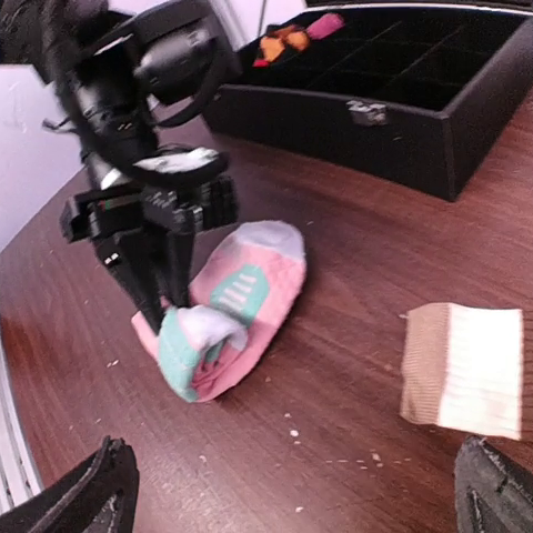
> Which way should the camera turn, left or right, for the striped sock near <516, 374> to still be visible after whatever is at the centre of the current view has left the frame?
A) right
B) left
A)
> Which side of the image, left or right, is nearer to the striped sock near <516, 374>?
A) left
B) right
B)
